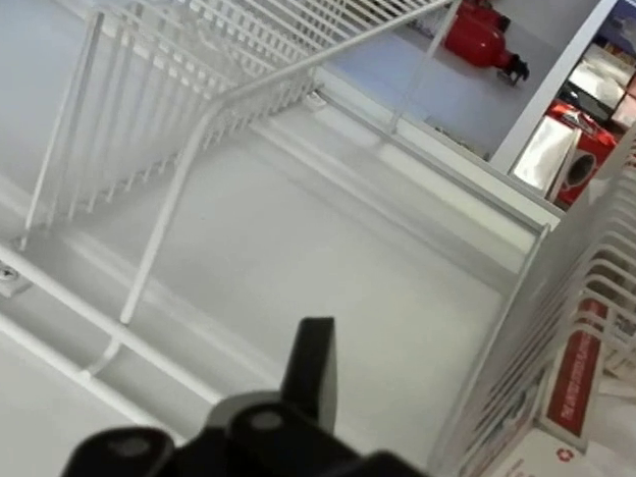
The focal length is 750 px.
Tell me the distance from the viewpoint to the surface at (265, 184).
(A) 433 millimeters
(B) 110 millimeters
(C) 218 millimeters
(A)
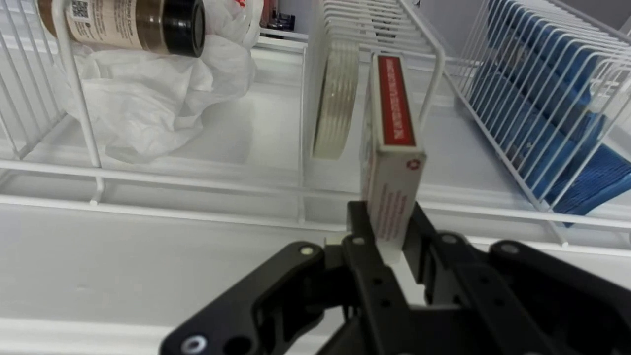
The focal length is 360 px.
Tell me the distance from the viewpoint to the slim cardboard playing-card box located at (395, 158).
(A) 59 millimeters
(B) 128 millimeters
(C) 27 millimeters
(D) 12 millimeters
(B)
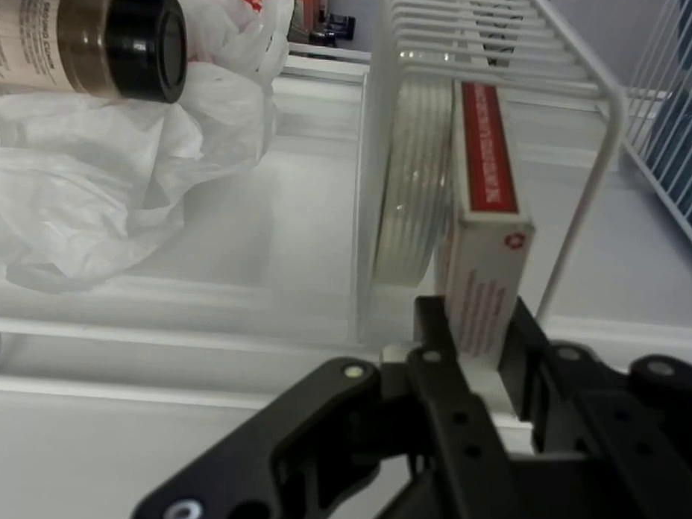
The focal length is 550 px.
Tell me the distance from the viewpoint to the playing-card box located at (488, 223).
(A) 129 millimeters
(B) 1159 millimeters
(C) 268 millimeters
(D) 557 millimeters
(A)
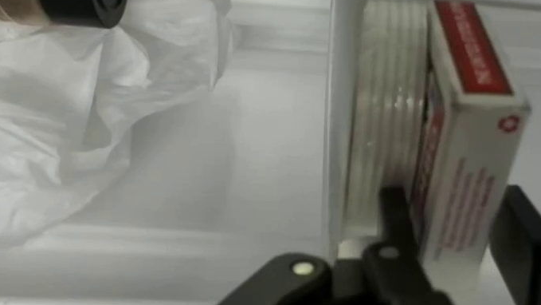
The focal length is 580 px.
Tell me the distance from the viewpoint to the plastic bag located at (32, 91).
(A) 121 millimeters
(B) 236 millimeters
(B)
